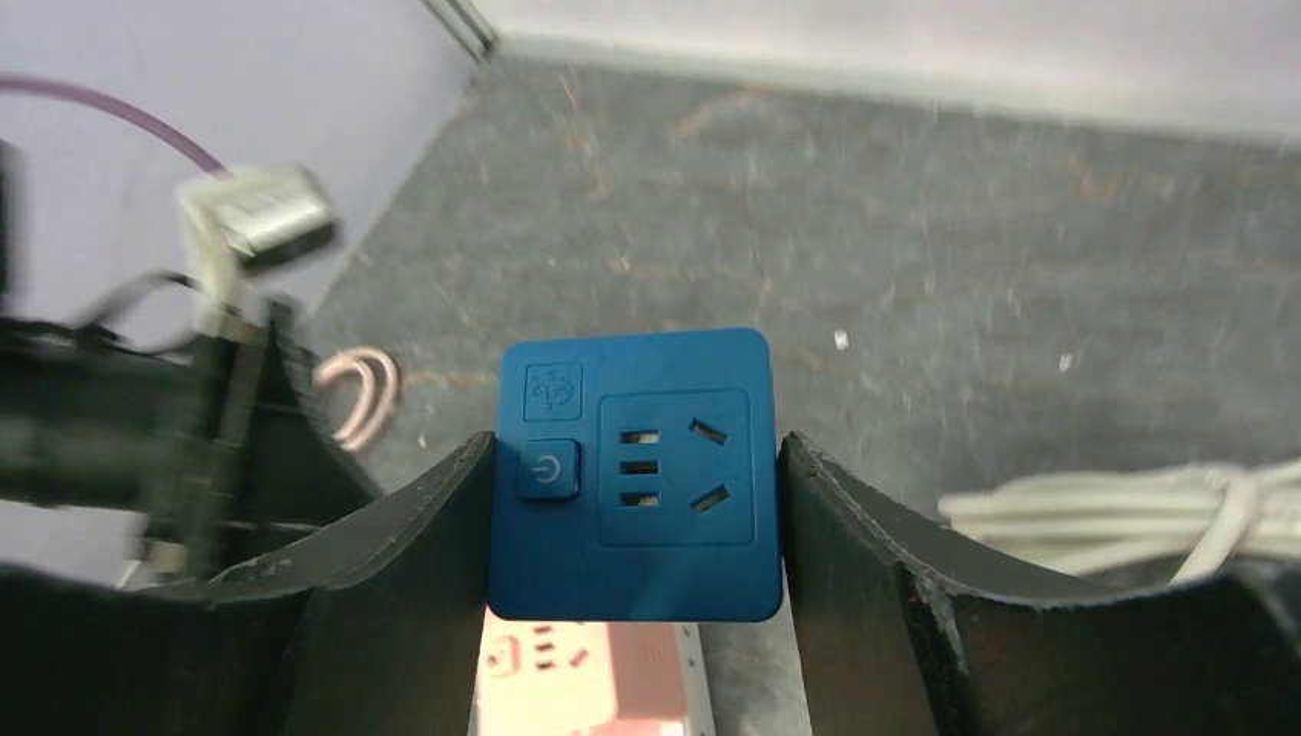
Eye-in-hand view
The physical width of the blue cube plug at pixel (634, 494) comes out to 55mm.
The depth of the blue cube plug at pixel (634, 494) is 128mm.
